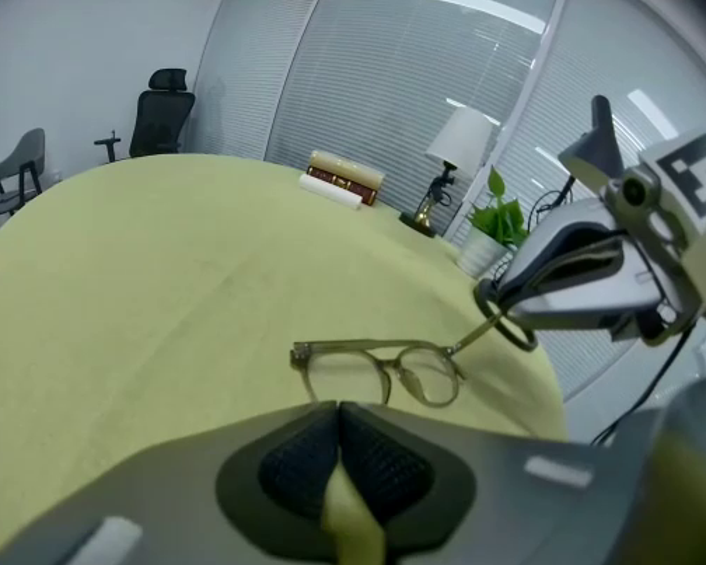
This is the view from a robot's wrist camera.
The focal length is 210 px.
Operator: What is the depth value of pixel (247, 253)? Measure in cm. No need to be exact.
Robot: 19 cm
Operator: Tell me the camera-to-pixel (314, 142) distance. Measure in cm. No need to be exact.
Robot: 95 cm
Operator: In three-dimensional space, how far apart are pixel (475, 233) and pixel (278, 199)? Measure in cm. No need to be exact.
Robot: 42 cm
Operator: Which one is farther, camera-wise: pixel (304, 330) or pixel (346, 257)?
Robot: pixel (346, 257)
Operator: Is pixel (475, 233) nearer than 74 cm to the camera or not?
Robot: yep
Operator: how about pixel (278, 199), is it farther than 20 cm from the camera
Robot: yep
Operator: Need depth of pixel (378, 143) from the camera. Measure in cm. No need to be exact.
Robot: 84 cm
